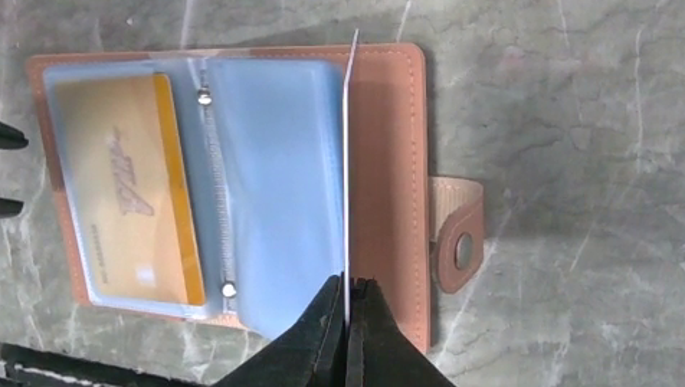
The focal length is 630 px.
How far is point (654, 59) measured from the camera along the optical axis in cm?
16.2

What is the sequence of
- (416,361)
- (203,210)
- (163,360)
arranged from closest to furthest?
(416,361)
(203,210)
(163,360)

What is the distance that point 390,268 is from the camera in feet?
0.67

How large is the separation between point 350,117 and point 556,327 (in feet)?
0.30

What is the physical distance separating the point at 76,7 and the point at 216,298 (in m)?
0.12

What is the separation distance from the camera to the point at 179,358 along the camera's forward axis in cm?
26.6

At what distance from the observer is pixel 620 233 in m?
0.18

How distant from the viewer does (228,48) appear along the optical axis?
0.697 ft

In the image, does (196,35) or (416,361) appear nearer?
(416,361)

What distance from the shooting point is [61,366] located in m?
0.30

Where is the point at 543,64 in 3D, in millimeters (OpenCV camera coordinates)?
(57, -37, 174)

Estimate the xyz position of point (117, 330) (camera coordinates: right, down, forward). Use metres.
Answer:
(-0.098, 0.060, 0.277)

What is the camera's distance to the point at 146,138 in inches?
8.87

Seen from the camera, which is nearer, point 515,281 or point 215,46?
point 515,281

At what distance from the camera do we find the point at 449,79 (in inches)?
7.36

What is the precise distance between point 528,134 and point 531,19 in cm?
3.2

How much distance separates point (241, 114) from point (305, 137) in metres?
0.03

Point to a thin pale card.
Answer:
[346,181]
